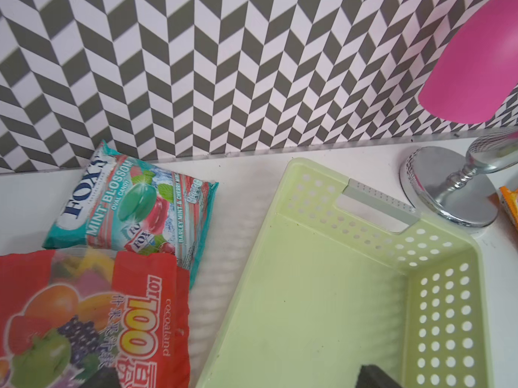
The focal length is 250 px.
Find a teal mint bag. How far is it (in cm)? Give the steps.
Pixel: (136, 207)
Edges: (71, 194), (206, 233)
Apparent size = sqrt((206 - 71)^2 + (233 - 194)^2) = 141 px
Real size: about 16.3 cm
Depth = focal length * real size / apparent size = 250 * 16.3 / 141 = 28.9 cm
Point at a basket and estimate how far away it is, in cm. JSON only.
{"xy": [350, 294], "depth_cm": 30.3}
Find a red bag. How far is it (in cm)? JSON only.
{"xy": [61, 313], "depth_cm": 20.0}
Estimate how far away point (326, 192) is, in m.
0.292
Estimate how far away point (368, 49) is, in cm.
30.2
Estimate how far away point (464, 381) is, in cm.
21.1
